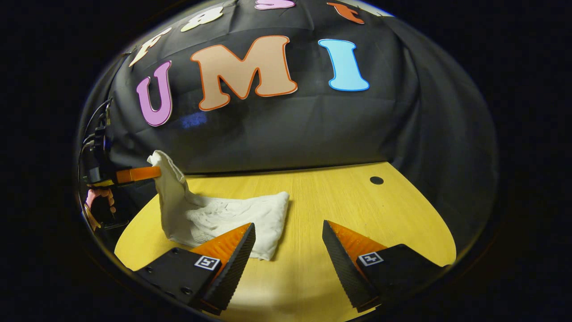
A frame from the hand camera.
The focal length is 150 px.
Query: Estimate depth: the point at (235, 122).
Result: Around 19.5 in.
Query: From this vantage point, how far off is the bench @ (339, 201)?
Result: It's about 17.0 in away.
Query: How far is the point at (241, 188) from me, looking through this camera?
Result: Its depth is about 21.9 in.
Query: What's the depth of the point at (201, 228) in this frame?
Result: Around 12.6 in.
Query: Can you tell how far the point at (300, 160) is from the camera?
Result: Its depth is about 23.7 in.
